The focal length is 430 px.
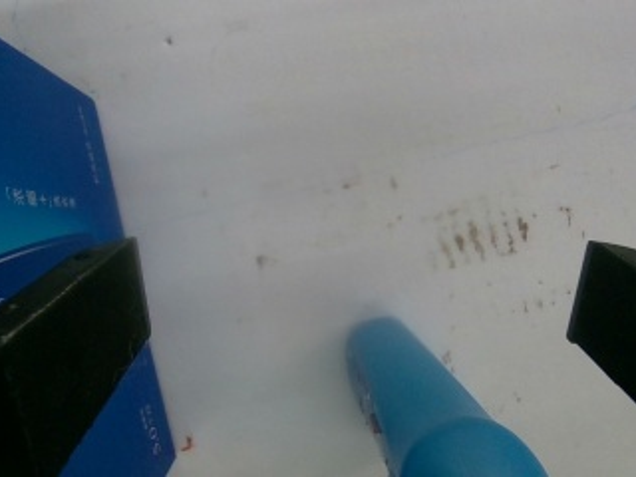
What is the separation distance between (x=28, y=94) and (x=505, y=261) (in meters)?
0.294

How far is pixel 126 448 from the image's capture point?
22.8 cm

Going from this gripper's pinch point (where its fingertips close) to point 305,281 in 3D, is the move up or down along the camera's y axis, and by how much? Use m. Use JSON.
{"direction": "down", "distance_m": 0.021}

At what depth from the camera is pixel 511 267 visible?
29.8 cm

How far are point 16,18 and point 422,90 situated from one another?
0.268 meters

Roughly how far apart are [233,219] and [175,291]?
6.1 cm

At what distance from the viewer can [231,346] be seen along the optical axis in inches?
11.44

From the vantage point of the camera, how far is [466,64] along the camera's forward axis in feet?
0.951

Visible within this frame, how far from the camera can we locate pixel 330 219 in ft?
0.951

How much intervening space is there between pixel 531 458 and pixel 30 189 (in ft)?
0.718

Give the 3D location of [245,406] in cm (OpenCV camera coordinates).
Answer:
(-4.9, 11.5, 29.3)

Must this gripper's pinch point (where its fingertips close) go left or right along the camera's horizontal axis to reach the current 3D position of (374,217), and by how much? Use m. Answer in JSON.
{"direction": "right", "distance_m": 0.029}

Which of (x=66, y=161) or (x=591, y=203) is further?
(x=591, y=203)

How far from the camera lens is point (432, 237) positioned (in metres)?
0.294

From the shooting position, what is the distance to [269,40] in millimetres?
283

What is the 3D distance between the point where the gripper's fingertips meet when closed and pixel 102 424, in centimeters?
17.0

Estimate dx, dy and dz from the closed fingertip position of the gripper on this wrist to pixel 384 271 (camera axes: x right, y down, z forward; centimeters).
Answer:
(3.7, 1.5, 18.0)

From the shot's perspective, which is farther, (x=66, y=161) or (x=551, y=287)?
(x=551, y=287)

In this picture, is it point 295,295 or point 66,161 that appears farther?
point 295,295

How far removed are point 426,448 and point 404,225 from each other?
17.2 centimetres

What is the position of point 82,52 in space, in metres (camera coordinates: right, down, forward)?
(-0.153, -0.121, 0.277)

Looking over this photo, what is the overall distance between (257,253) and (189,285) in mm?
50

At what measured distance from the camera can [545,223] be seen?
0.977 feet

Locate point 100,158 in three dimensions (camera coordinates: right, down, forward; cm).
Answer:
(-13.6, -5.0, 26.7)

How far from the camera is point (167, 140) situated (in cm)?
28.2
